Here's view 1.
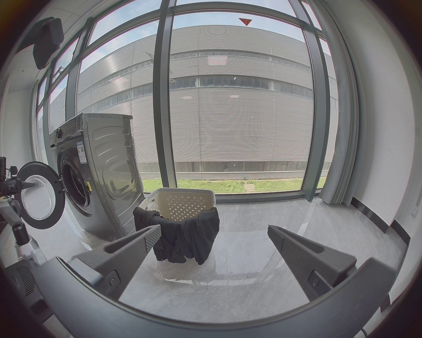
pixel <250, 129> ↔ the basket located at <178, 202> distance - 80 centimeters
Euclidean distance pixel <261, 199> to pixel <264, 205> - 7 centimeters
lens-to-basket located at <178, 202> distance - 70 centimeters
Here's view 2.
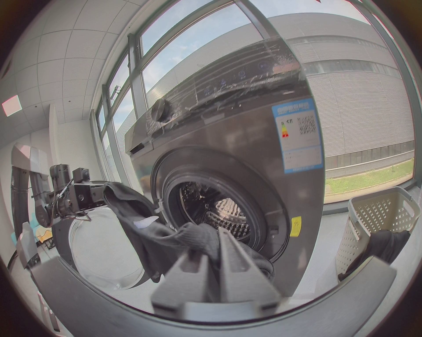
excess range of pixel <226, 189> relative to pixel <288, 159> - 8 centimeters
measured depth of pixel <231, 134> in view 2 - 19 centimeters
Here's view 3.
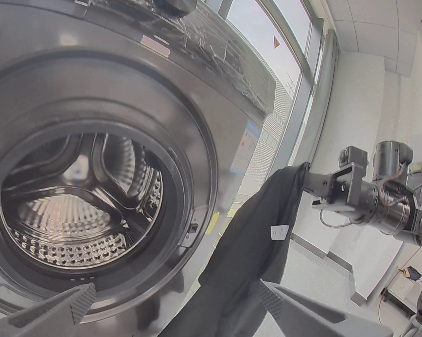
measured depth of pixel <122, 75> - 17 centimeters
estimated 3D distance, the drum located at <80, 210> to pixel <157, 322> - 42 centimeters
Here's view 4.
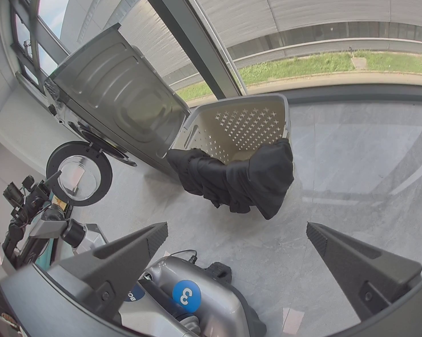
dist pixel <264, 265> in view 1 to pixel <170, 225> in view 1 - 56 centimeters
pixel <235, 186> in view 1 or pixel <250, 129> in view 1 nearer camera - pixel <250, 129> in view 1
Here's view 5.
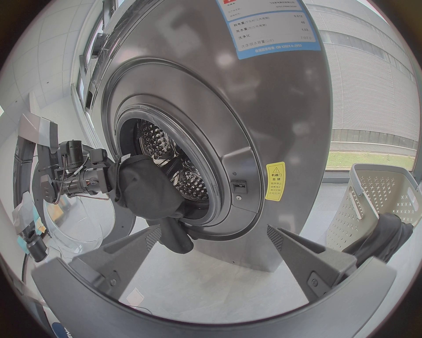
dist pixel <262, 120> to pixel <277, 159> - 4 centimeters
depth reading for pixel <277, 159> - 10 centimeters
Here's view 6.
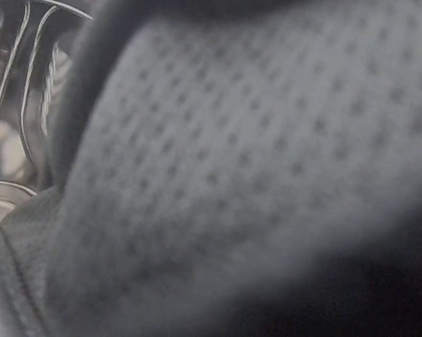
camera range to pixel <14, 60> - 35 centimeters
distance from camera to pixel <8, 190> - 37 centimeters
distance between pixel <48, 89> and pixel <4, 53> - 8 centimeters
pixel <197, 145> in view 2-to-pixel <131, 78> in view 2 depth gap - 81 centimeters
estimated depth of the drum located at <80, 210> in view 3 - 41 centimeters
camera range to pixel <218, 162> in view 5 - 15 centimeters
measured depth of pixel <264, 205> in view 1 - 102 centimeters
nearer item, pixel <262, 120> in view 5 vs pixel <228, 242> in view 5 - pixel <262, 120> in view 5
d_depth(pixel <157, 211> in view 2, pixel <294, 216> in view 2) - 21 centimeters
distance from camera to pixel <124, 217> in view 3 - 54 centimeters
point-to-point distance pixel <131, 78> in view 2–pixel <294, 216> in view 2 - 196 centimeters
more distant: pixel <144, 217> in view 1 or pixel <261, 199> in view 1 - pixel <261, 199> in view 1
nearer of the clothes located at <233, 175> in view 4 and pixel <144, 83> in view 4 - the clothes located at <233, 175> in view 4
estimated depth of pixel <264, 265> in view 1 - 49 centimeters
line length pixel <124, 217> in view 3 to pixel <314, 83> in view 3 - 240 centimeters
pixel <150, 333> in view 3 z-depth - 36 centimeters
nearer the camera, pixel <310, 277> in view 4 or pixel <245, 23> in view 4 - pixel <310, 277> in view 4
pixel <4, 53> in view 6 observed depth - 33 centimeters
